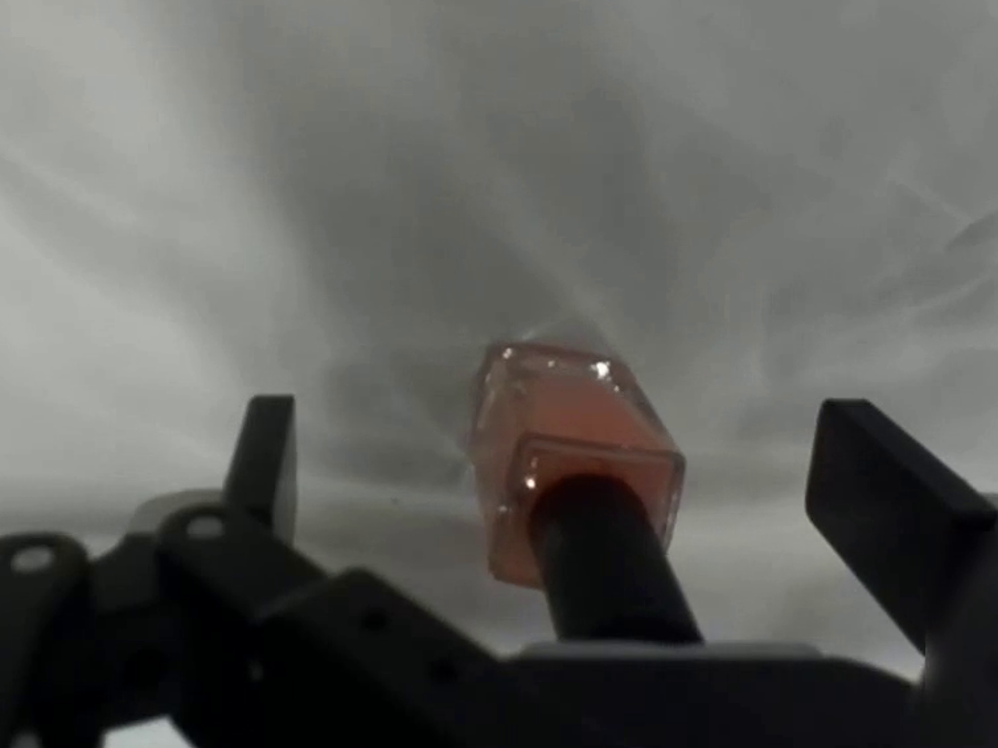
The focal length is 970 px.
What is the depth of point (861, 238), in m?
0.179
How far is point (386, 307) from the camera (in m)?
0.186
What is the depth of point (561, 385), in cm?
17.2
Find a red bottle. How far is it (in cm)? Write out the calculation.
Position in the image: (566, 420)
Endpoints: (476, 473), (670, 438)
Size in the image = √((670 - 476)² + (473 - 438)²) = 197 px
Real size ≈ 3.4 cm
Distance from the camera = focal length · real size / size in the image = 970 · 3.4 / 197 = 16.7 cm
